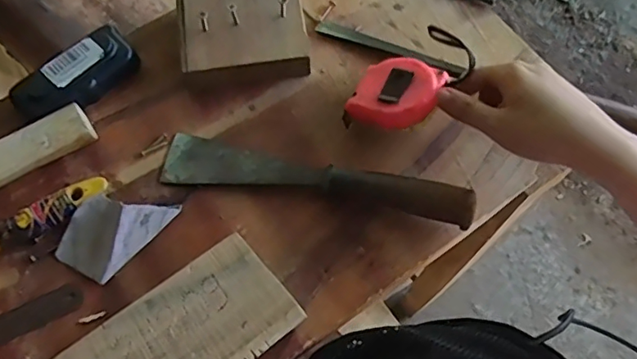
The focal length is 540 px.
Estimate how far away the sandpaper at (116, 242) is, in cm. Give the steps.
Edge pixels: (98, 283), (180, 204)
Real size across the line of sight ≈ 8.7 cm
Apparent size = √((180 − 98)² + (283 − 204)²) = 114 px
Depth = focal length × real size / apparent size = 540 × 8.7 / 114 = 41.2 cm
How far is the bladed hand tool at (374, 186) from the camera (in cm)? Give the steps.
Edge pixels: (164, 157), (476, 206)
Real size across the line of sight ≈ 24.9 cm
Apparent size = √((476 − 164)² + (206 − 157)²) = 316 px
Depth = focal length × real size / apparent size = 540 × 24.9 / 316 = 42.6 cm
